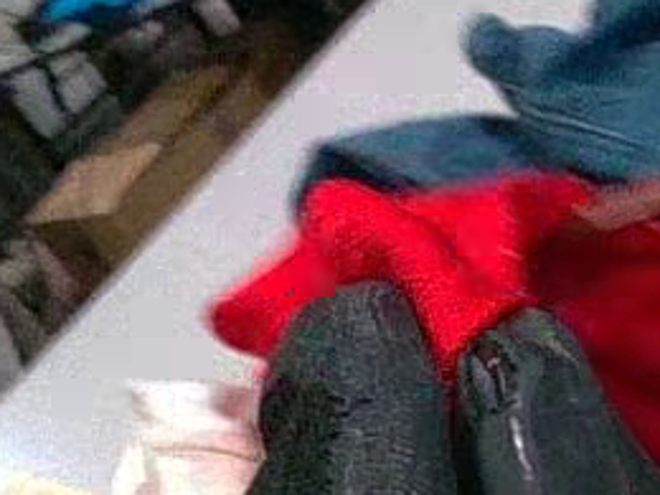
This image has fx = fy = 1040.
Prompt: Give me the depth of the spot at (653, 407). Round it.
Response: It's about 21 centimetres away.

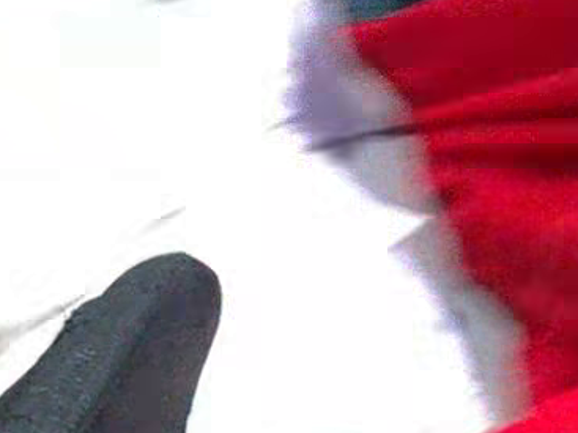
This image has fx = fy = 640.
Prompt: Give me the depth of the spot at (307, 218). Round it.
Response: It's about 24 centimetres away.

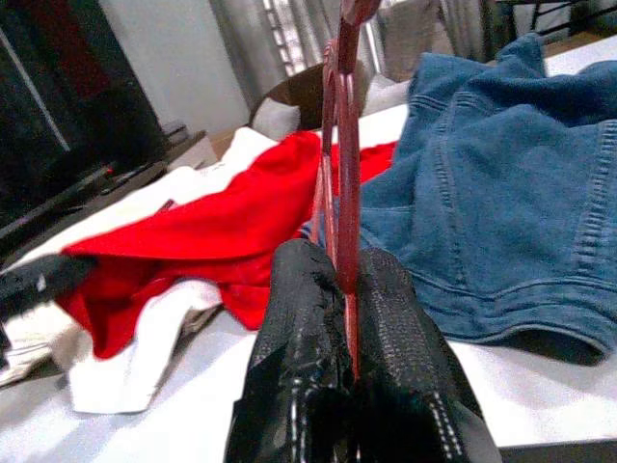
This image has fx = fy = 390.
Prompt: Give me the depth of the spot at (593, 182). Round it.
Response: It's about 24 centimetres away.

